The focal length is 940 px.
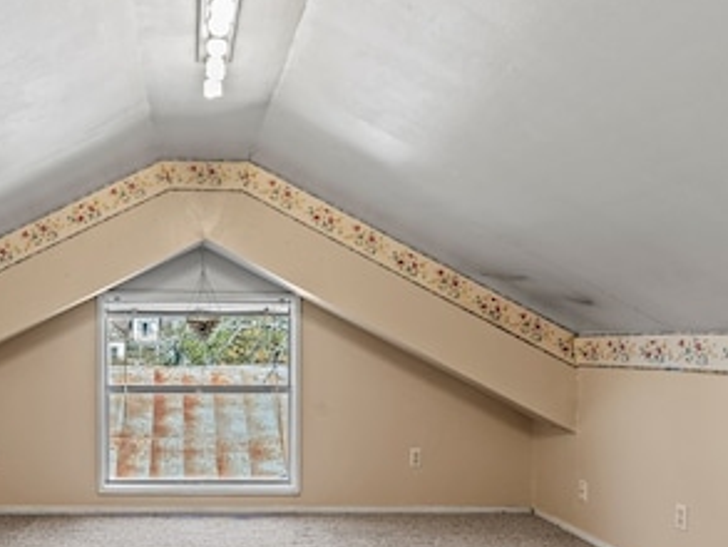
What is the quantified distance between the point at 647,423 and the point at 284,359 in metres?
2.25

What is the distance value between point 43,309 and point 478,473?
285cm

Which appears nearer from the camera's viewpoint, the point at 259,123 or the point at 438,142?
the point at 438,142

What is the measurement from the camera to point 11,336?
5.18 m

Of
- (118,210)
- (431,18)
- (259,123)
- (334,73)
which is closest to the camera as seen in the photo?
(431,18)

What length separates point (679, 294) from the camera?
3892 millimetres

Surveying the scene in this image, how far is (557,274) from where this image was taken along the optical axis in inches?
176

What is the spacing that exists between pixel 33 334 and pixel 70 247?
0.86 meters

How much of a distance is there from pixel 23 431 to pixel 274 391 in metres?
1.59

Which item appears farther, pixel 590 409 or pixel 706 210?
pixel 590 409

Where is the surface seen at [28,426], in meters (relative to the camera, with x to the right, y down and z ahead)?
(-2.05, 0.94, 5.49)

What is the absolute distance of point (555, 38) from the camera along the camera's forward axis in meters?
2.30

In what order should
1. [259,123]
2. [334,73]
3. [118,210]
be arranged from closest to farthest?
[334,73] < [259,123] < [118,210]

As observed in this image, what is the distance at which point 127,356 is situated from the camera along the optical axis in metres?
5.80

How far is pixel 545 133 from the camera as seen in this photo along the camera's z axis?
2.87m

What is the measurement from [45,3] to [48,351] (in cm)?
362

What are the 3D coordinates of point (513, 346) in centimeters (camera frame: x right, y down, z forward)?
(81, 42, 543)

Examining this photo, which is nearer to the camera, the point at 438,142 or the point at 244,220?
the point at 438,142

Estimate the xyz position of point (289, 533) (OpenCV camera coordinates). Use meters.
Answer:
(-0.42, 1.45, 5.19)

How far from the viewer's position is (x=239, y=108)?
3.99m

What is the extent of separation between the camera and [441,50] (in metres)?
2.61

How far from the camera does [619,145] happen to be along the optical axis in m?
2.72

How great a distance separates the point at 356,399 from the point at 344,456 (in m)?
0.36
